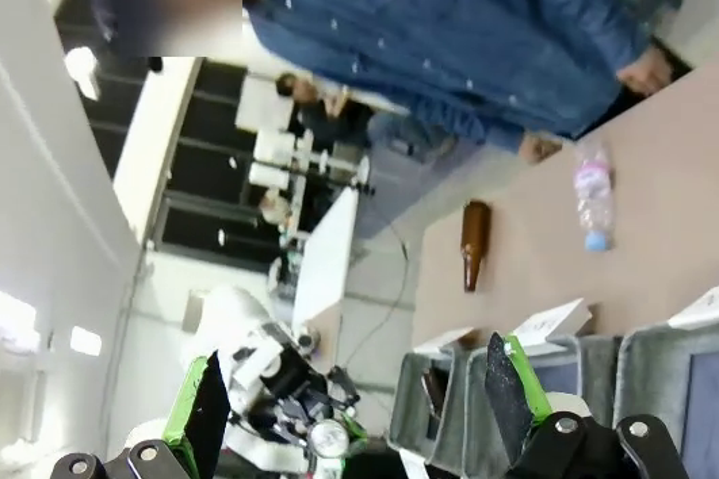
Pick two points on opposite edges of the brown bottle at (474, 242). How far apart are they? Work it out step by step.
Real span ~ 19.2 cm
Edge pixels: (471, 291), (477, 201)
Span in the image = sqrt((477 - 471)**2 + (291 - 201)**2) = 90 px
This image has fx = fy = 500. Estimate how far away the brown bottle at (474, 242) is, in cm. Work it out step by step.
Depth = focal length * real span / span in the image = 500 * 19.2 / 90 = 106.7 cm
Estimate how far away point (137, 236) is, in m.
5.516
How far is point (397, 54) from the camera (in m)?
0.712
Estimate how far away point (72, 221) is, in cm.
330.4
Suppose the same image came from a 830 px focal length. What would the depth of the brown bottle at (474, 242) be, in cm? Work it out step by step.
Depth = focal length * real span / span in the image = 830 * 19.2 / 90 = 177.1 cm
